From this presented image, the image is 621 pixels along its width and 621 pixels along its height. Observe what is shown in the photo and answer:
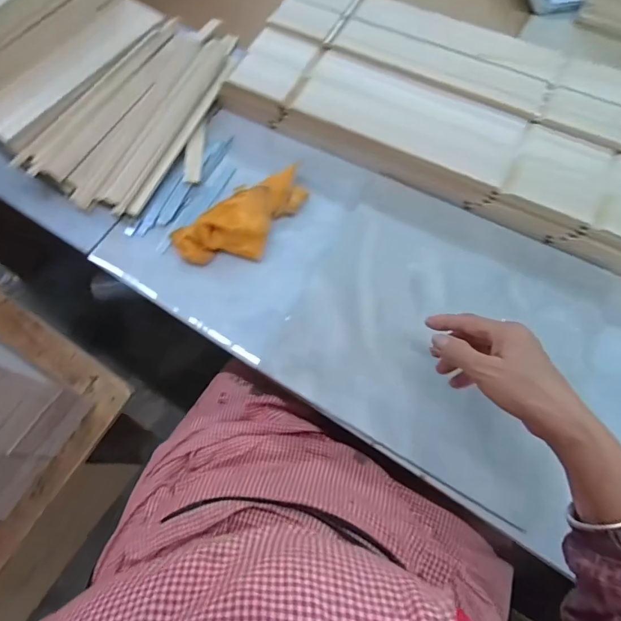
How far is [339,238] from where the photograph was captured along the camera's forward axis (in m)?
0.54

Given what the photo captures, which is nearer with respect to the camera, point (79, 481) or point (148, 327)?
point (79, 481)

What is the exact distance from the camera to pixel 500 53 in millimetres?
583

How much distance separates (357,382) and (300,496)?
13.0 cm

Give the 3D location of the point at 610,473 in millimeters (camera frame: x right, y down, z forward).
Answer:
(197, 108, 319)

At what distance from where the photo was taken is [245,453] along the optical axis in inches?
18.75

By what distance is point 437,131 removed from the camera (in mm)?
550

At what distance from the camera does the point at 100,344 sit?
4.092 ft

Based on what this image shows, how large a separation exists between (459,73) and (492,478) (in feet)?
1.61

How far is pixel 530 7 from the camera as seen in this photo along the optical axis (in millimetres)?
685

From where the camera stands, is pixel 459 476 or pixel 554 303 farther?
pixel 554 303

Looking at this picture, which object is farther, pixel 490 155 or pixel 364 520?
pixel 490 155

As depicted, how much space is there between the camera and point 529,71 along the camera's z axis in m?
0.57

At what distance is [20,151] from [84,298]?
0.97 m

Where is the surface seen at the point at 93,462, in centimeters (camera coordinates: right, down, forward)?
(-42.7, 29.7, 80.9)

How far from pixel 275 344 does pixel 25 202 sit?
389mm

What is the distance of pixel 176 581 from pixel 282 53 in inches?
23.67

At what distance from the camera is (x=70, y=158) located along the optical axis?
514 millimetres

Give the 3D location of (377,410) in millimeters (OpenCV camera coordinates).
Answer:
(66, 104, 470)

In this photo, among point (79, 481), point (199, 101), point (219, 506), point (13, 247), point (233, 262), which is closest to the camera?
point (219, 506)

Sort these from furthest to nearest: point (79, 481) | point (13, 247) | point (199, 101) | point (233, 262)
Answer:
1. point (13, 247)
2. point (79, 481)
3. point (199, 101)
4. point (233, 262)

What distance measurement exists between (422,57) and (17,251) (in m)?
1.16

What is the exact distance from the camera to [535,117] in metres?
0.55
